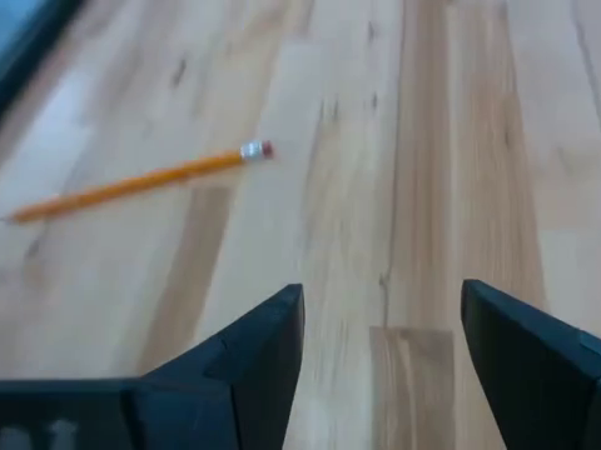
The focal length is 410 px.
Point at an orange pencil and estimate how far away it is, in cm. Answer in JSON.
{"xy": [139, 184], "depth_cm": 26.6}
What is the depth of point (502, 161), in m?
0.235
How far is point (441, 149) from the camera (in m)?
0.246
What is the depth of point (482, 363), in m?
0.093
